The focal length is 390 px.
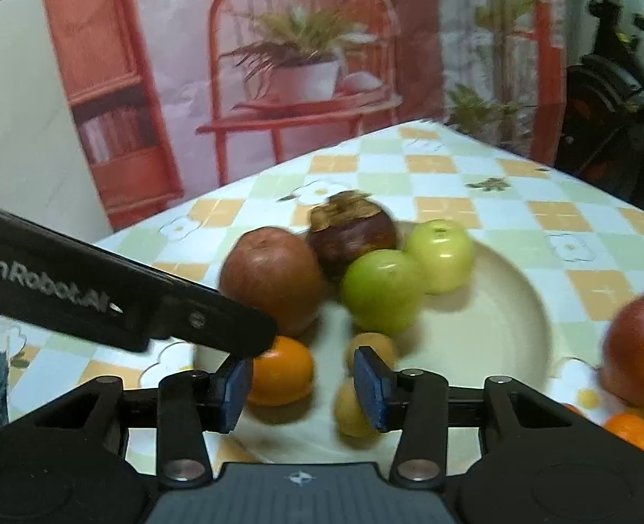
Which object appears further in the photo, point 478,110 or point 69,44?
point 478,110

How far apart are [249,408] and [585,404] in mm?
181

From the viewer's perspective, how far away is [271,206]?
14.91 inches

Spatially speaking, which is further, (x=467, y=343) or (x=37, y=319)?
(x=467, y=343)

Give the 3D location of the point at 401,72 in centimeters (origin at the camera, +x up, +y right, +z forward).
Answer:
(42.6, 18.4, 82.3)

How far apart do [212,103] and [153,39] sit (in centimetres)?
19.2

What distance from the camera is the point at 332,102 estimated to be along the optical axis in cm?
83.4

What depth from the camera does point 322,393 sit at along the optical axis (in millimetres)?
199

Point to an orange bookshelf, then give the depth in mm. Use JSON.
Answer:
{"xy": [110, 81], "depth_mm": 690}

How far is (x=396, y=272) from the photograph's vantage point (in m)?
0.200

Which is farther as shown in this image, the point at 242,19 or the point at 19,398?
the point at 242,19

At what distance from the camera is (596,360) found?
0.192 meters

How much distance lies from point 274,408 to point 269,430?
13 mm

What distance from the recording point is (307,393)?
18.7cm

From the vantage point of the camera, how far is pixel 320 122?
2.803 feet

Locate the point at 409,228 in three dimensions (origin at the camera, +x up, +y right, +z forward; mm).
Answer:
(23, 62, 278)

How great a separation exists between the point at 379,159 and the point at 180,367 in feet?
1.071

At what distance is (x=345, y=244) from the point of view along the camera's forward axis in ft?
0.764
